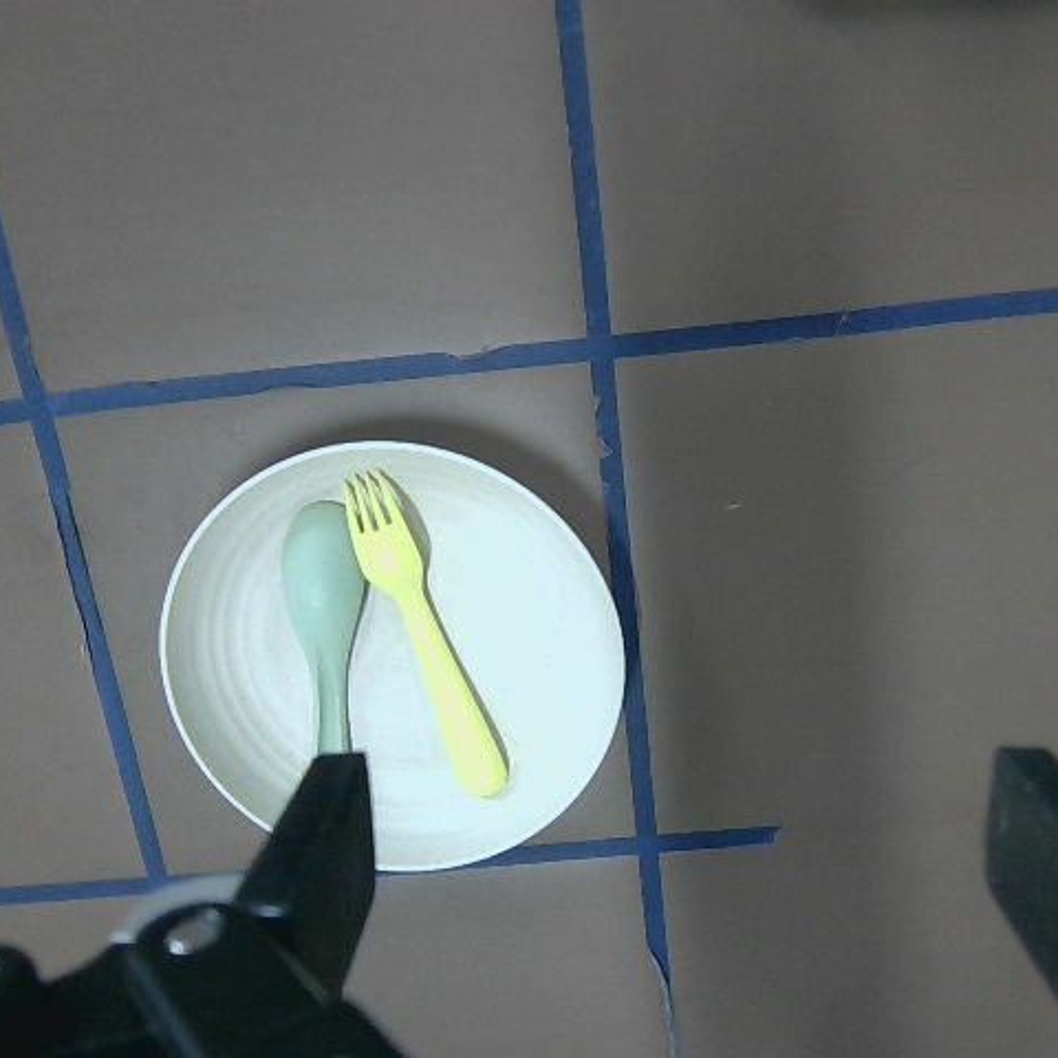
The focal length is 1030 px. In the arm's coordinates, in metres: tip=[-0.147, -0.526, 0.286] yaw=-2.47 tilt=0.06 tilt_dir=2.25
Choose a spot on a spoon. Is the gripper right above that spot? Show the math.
Spoon: at (320, 609)
Where the gripper would land: (645, 434)
Error right in the image ≈ -0.140 m
Error up in the image ≈ -0.069 m
Image right, in the arm's axes = (cos(yaw), sin(yaw)) = (cos(-2.47), sin(-2.47)) = (-0.783, -0.622)
Image up, in the arm's axes = (-sin(yaw), cos(yaw)) = (0.622, -0.783)
Move = error right × image right + error up × image up = -0.140 × (-0.783, -0.622) + (-0.069) × (0.622, -0.783) = (0.067, 0.141) m
Goal = tip + move = (-0.147, -0.526) + (0.067, 0.141) = (-0.080, -0.385) m
Length of the move = √(0.067² + 0.141²) = 0.156 m
Lined up (within 0.02 m)? 0.156 ≥ 0.02, so no
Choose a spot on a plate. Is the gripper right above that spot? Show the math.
Plate: at (545, 640)
Where the gripper would land: (645, 434)
Error right in the image ≈ -0.046 m
Error up in the image ≈ -0.092 m
Image right, in the arm's axes = (cos(yaw), sin(yaw)) = (cos(-2.47), sin(-2.47)) = (-0.783, -0.622)
Image up, in the arm's axes = (-sin(yaw), cos(yaw)) = (0.622, -0.783)
Move = error right × image right + error up × image up = -0.046 × (-0.783, -0.622) + (-0.092) × (0.622, -0.783) = (-0.021, 0.101) m
Goal = tip + move = (-0.147, -0.526) + (-0.021, 0.101) = (-0.168, -0.425) m
Length of the move = √((-0.021)² + 0.101²) = 0.103 m
Lined up (within 0.02 m)? 0.103 ≥ 0.02, so no
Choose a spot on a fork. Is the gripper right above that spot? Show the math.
Fork: at (426, 640)
Where the gripper would land: (645, 434)
Error right in the image ≈ -0.097 m
Error up in the image ≈ -0.087 m
Image right, in the arm's axes = (cos(yaw), sin(yaw)) = (cos(-2.47), sin(-2.47)) = (-0.783, -0.622)
Image up, in the arm's axes = (-sin(yaw), cos(yaw)) = (0.622, -0.783)
Move = error right × image right + error up × image up = -0.097 × (-0.783, -0.622) + (-0.087) × (0.622, -0.783) = (0.022, 0.128) m
Goal = tip + move = (-0.147, -0.526) + (0.022, 0.128) = (-0.125, -0.398) m
Length of the move = √(0.022² + 0.128²) = 0.130 m
Lined up (within 0.02 m)? 0.130 ≥ 0.02, so no
